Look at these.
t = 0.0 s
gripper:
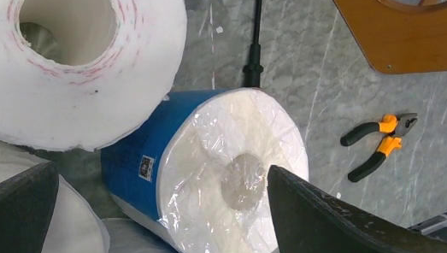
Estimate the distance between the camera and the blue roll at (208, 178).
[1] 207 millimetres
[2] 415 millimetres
1
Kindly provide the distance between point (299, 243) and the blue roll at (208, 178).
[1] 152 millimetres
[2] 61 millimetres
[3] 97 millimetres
3
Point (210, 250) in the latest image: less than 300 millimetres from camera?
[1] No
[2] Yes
2
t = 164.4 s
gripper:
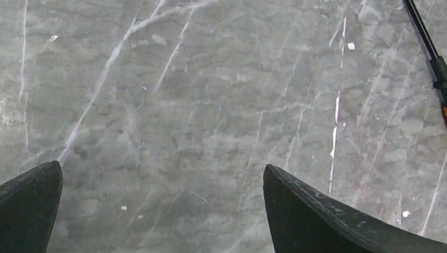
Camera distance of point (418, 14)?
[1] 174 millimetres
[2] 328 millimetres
2
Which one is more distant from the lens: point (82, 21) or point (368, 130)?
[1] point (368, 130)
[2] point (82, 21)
1
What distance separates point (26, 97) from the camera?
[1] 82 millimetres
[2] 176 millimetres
2
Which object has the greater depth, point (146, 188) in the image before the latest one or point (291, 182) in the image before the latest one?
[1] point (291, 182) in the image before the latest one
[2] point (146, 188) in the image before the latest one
2
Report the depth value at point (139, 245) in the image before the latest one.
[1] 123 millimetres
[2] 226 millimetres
2
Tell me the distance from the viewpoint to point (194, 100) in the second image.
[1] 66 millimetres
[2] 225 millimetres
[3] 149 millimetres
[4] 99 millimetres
2
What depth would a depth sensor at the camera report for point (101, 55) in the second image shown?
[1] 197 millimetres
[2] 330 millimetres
1
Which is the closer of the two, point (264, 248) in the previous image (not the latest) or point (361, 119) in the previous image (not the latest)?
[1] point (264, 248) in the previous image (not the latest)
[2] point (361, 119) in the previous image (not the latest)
1
